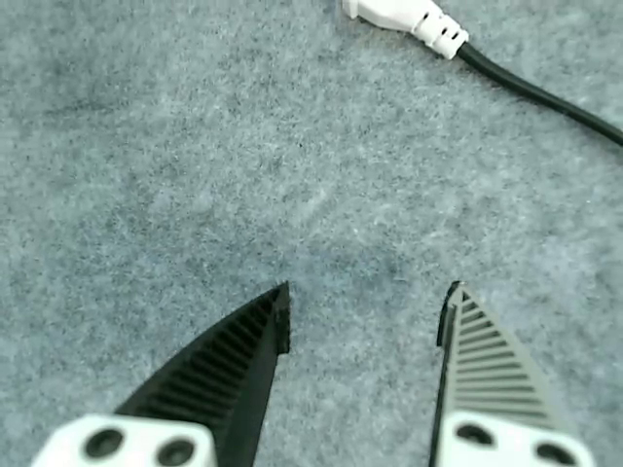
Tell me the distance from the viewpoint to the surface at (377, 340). 141 mm
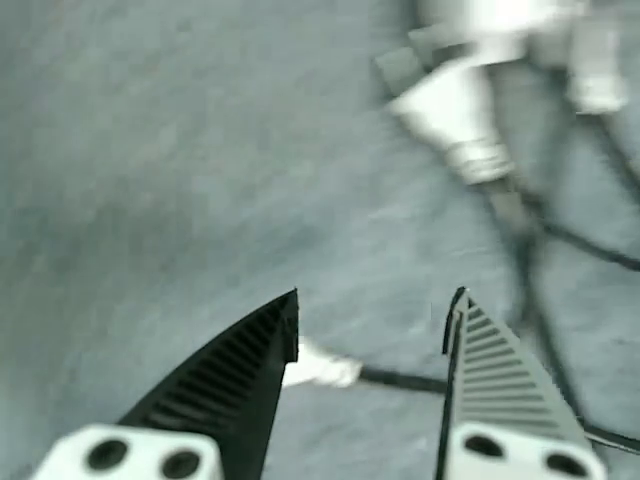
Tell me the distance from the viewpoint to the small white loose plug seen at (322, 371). 171 mm
